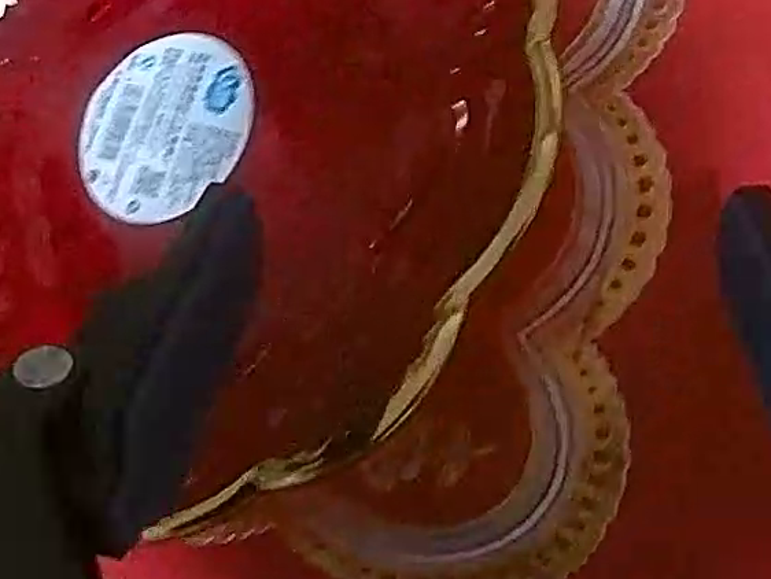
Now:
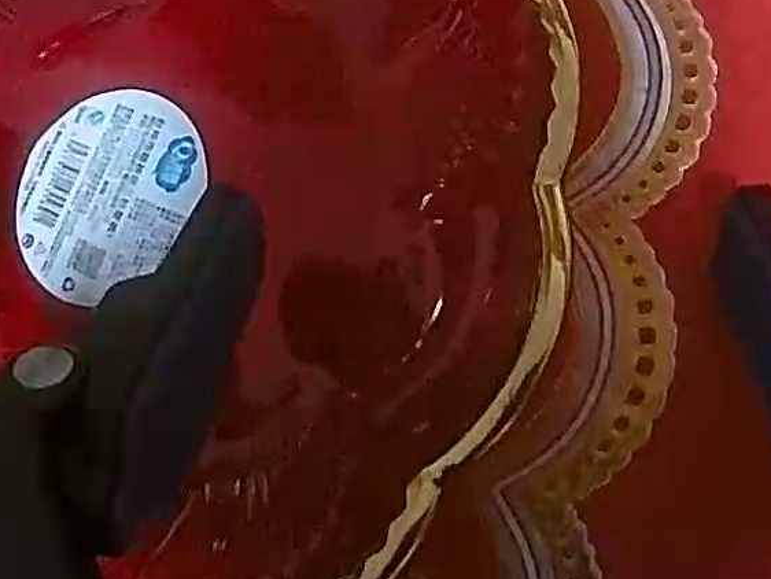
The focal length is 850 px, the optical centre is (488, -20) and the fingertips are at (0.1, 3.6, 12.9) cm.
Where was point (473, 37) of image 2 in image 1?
out of view
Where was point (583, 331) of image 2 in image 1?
[587, 187]
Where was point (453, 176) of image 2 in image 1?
[459, 71]
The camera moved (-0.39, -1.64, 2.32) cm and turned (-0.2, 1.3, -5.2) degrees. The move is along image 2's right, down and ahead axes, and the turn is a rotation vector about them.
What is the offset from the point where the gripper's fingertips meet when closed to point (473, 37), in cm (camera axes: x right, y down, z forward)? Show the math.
In image 1: out of view, so can't triangulate
Estimated depth ≈ 12.8 cm
Right of the camera = (x − centre x) × depth ÷ focal length = (473 − 488) × 12.8 ÷ 850 = -0.2 cm
Down from the camera = (y − centre y) × depth ÷ focal length = (37 − (-20)) × 12.8 ÷ 850 = 0.9 cm
Offset = (right, down, depth) − fingertips = (-0.2, 0.9, 12.8) − (0.1, 3.6, 12.9) = (-0.3, -2.7, -0.1) cm
If I closed now, would that point be between the fingertips? no
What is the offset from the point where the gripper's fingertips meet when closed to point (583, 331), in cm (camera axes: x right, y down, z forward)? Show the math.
In image 1: (587, 187)
Lens distortion: too large to triangulate
Estimated depth ≈ 12.0 cm
Right of the camera ≈ 1.4 cm
Down from the camera ≈ 5.3 cm
Offset = (right, down, depth) − fingertips = (1.4, 5.3, 12.0) − (0.1, 3.6, 12.9) = (1.3, 1.7, -0.9) cm
If I closed now, would that point be between the fingertips? maybe
